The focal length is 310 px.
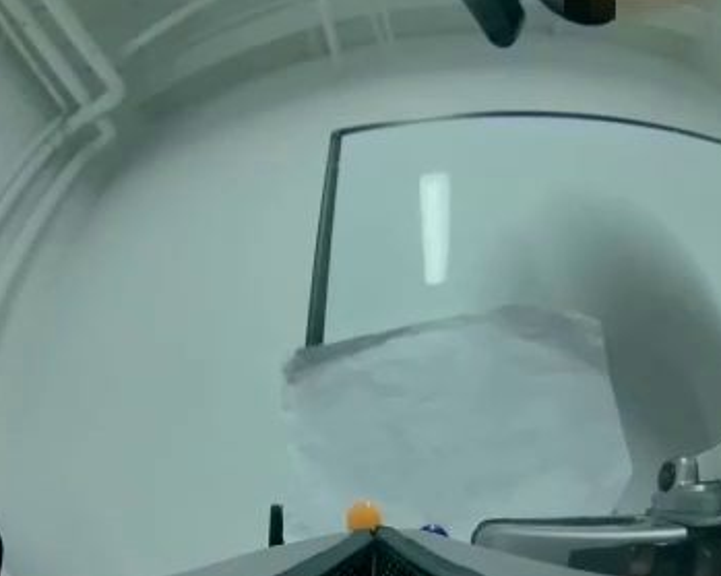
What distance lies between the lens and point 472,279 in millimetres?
320

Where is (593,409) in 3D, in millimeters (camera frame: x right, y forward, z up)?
(195, 209, -90)

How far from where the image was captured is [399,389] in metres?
0.258

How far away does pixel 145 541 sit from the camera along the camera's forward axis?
0.258m

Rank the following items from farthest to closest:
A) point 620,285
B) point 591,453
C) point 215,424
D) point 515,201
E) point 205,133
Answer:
point 205,133 → point 515,201 → point 215,424 → point 620,285 → point 591,453

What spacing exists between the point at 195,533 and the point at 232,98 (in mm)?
2231

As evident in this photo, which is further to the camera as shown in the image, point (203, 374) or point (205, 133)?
point (205, 133)

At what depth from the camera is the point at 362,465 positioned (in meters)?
0.233

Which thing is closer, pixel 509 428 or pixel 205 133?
pixel 509 428

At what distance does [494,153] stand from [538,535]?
46.3 centimetres

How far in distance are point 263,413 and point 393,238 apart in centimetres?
25.0

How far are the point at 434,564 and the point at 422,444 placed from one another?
183 millimetres

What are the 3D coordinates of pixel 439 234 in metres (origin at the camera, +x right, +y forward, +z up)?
(0.090, 0.365, 0.064)

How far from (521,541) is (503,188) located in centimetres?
38.9

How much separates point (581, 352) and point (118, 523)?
608mm

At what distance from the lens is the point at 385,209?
1.341 feet

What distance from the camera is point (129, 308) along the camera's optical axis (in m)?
0.923

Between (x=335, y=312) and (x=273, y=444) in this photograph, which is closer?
(x=273, y=444)

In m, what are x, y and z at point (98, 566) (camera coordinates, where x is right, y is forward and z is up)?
(-0.395, 0.250, -0.372)

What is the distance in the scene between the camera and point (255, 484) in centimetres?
26.3

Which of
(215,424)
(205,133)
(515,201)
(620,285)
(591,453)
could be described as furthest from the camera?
(205,133)

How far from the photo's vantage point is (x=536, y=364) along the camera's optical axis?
238mm

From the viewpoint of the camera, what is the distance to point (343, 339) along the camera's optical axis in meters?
0.315
